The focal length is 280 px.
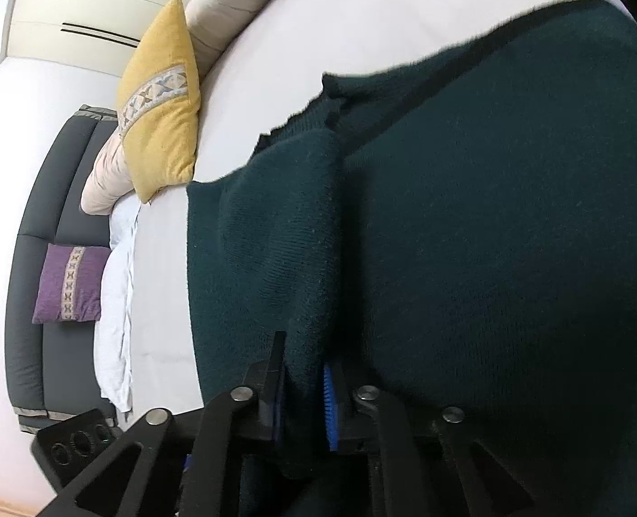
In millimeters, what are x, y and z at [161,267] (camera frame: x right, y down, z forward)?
(-328, 15, 519)

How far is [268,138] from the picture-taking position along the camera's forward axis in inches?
9.28

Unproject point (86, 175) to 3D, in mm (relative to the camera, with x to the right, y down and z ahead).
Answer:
(-1259, -479, 1082)

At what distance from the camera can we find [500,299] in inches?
3.60

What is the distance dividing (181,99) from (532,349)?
563mm

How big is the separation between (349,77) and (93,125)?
183.8cm

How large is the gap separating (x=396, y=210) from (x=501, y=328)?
0.244ft

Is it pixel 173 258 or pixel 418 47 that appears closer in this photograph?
pixel 418 47

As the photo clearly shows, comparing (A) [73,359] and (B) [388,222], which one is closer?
(B) [388,222]

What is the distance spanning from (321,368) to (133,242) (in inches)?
41.22

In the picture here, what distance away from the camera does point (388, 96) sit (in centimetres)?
15.8

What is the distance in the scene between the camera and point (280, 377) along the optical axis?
3.50 inches

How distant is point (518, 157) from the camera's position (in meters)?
0.093

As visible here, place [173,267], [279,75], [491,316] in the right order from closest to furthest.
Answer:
1. [491,316]
2. [279,75]
3. [173,267]

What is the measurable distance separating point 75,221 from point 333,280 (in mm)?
1523

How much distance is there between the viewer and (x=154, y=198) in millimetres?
695

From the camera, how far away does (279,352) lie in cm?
10.2

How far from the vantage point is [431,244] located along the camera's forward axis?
0.388ft

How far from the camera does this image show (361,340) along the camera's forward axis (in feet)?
0.401

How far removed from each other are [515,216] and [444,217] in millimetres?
34

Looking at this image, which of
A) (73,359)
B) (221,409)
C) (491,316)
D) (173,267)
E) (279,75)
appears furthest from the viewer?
(73,359)

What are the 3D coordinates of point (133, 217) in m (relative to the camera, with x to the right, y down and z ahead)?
(-0.714, -0.168, 0.904)

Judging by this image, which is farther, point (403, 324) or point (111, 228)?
point (111, 228)
